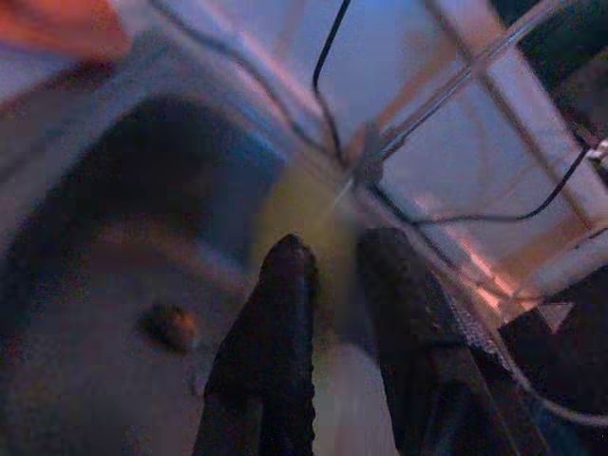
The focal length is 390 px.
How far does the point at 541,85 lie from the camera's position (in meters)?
0.416

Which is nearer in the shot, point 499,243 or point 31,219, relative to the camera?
point 31,219

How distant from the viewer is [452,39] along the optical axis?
42.5cm

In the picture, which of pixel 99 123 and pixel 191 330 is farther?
pixel 191 330

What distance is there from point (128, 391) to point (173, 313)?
8.8 centimetres

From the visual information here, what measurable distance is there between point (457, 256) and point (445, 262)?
0.104 feet

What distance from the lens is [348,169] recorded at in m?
0.479

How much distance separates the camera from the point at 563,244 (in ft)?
1.990

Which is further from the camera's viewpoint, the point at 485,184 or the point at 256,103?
the point at 485,184

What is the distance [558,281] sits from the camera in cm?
57.4

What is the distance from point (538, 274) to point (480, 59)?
1.246 ft

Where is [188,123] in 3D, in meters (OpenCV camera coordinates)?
(-0.102, -0.094, 0.334)

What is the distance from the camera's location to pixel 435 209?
58.7cm

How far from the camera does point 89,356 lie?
12.24 inches

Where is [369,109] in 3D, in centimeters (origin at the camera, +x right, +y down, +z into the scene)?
(8.1, -15.4, 48.2)

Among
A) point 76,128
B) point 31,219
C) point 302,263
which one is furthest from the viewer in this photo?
point 76,128

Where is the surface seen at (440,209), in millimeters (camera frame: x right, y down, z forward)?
(209, -34, 587)

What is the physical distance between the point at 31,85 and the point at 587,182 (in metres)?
0.589

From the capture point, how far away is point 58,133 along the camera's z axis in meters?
0.182

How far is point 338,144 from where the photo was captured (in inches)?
19.30

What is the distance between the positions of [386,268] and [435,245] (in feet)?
1.875

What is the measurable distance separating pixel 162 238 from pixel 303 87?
240mm

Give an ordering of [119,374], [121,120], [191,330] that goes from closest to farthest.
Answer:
[121,120], [119,374], [191,330]
